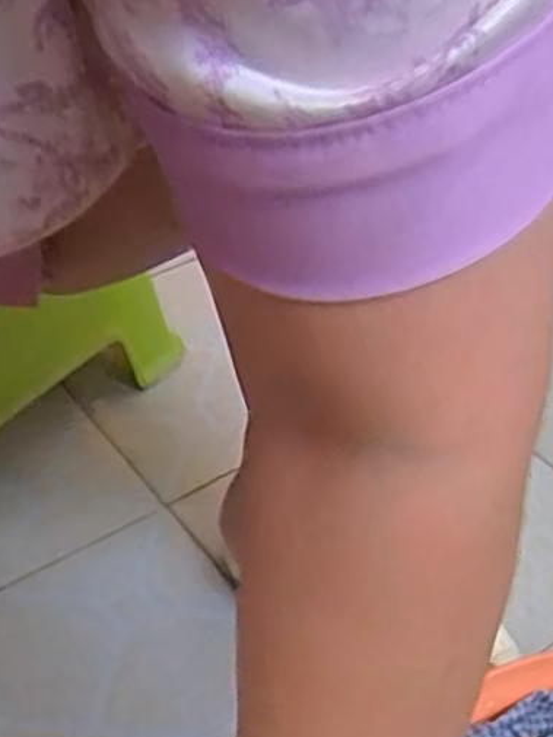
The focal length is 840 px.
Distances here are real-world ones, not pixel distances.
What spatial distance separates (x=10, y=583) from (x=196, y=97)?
0.571m

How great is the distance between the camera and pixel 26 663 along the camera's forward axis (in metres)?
0.617

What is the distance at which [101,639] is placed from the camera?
2.049 feet

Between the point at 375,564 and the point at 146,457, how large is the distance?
0.571 metres

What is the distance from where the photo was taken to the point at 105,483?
745mm

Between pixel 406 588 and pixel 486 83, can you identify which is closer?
pixel 486 83

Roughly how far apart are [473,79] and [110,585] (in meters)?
0.568

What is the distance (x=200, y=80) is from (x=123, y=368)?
674 millimetres

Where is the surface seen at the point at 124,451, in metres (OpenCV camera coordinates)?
(-0.133, 0.080, 0.774)

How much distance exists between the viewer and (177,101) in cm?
18.6

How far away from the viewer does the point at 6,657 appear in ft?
2.038

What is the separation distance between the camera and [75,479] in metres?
0.749

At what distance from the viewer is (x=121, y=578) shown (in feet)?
2.188

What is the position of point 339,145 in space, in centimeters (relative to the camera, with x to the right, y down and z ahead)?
(1.3, -4.1, 17.5)

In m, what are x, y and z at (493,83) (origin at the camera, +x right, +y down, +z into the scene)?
(0.042, -0.052, 0.173)

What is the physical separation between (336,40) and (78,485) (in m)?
0.626

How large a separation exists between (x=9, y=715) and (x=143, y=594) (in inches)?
5.07

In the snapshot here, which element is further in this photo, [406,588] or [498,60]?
[406,588]

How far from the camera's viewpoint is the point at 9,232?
26.2 centimetres

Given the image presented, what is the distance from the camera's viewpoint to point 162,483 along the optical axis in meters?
0.742
